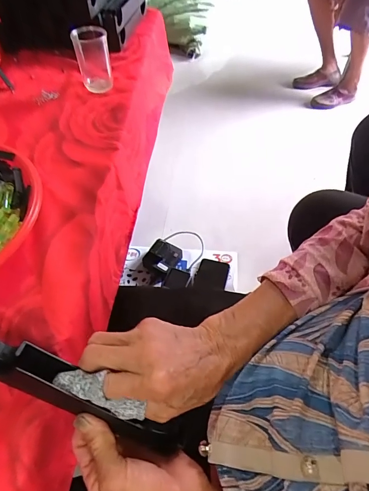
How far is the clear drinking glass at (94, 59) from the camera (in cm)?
51.4
